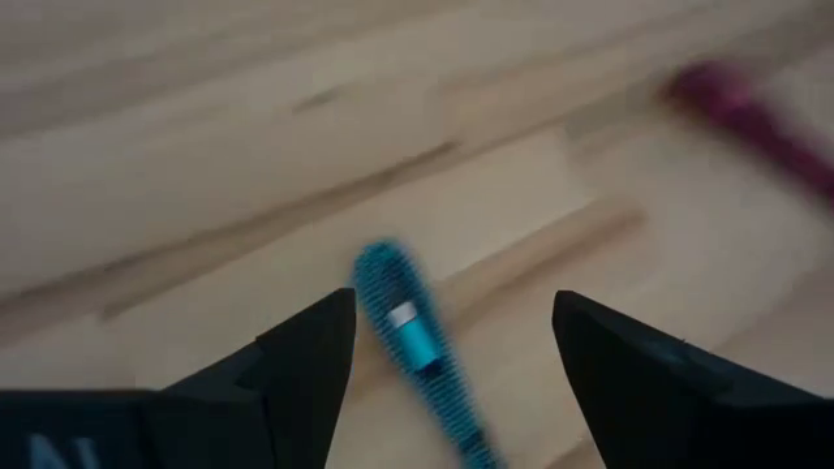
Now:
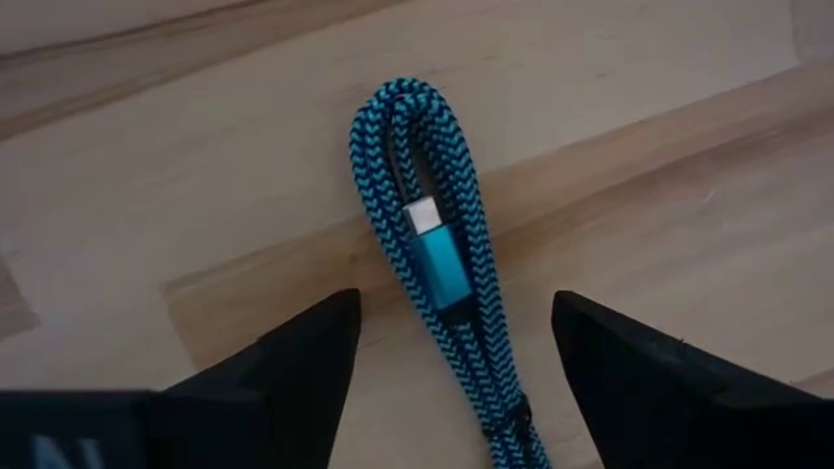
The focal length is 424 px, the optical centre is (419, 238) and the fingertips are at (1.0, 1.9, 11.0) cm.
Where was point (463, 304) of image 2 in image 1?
[433, 365]
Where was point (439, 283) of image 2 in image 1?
[415, 354]
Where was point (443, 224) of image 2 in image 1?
[417, 316]
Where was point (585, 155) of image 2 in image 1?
[489, 266]
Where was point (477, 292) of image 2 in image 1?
[441, 356]
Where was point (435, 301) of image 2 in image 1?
[416, 366]
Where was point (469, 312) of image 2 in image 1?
[438, 370]
